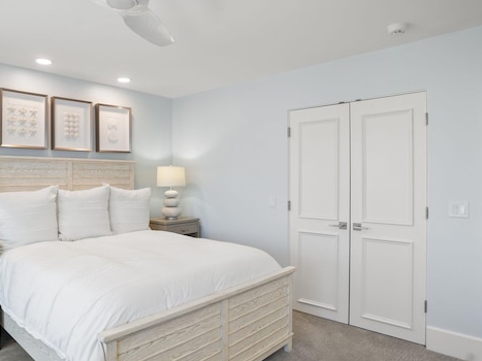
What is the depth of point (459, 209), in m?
2.711
